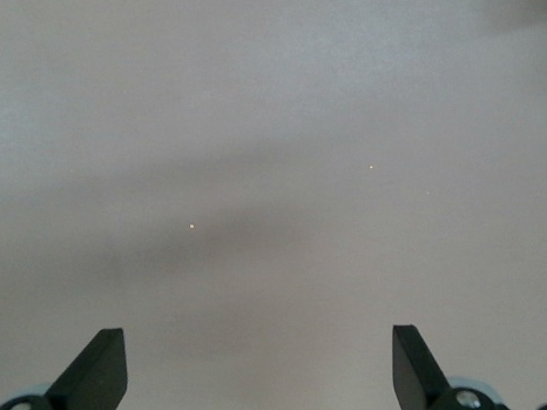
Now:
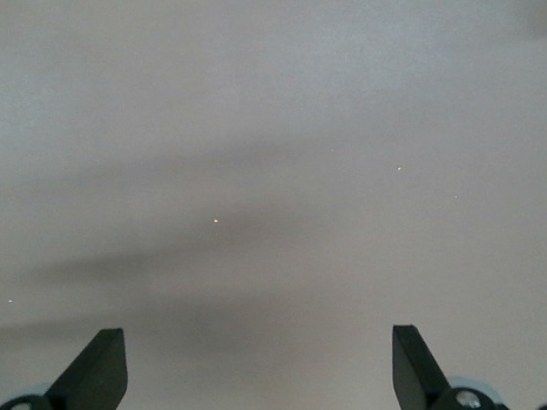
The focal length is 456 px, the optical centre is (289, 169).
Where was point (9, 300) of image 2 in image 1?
out of view
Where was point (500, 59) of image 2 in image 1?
[465, 55]
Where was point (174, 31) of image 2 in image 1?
[142, 39]
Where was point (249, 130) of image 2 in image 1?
[221, 135]
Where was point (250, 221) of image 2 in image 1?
[226, 225]
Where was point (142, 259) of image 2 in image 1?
[120, 267]
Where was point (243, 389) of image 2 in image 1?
[227, 393]
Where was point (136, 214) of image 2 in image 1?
[112, 222]
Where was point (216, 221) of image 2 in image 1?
[193, 226]
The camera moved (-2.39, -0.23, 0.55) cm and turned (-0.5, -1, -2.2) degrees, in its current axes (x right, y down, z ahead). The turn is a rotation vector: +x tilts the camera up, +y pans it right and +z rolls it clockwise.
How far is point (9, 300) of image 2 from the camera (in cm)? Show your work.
Same point in image 1: out of view, so can't triangulate
Depth ≈ 62.6 cm
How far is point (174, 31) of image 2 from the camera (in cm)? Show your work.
Same point in image 1: (142, 39)
Lens distortion: small
Without the rotation = (142, 39) rotated by (0.5, 1, 2.2) degrees = (156, 30)
Parallax in x = 156 − 174 = -18 px
Pixels from centre = 156 − 289 = -133 px
Depth = (focal length × move right − pixels from centre × move ahead) ÷ parallax = (456 × (-2.39) − (-133) × 0.55) ÷ (-18) = (-1089.84 − (-73.15)) ÷ (-18) = -1016.69 ÷ (-18) = 56.5 cm
